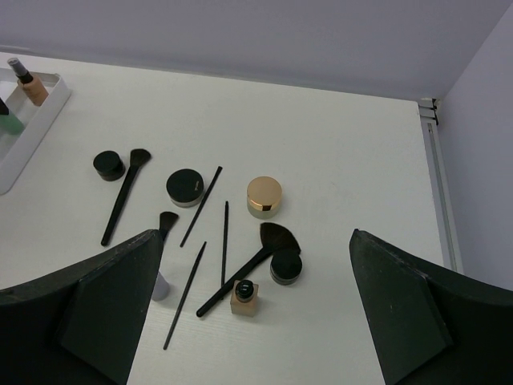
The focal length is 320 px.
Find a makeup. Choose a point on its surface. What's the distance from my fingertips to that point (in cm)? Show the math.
Where the fingertips would meet: at (253, 235), depth ≈ 14.9 cm
Makeup: at (29, 82), depth ≈ 59.3 cm
Forward = object depth − fingertip depth = 59.3 − 14.9 = 44.4 cm
Right of the fingertips ≈ -42.7 cm
Down from the fingertips ≈ -22.8 cm
Straight-line distance = √(forward² + right² + down²) = √(44.4² + (-42.7)² + (-22.8)²) = 65.7 cm
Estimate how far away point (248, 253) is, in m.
0.49
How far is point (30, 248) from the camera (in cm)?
48.7
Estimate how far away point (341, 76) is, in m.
0.68
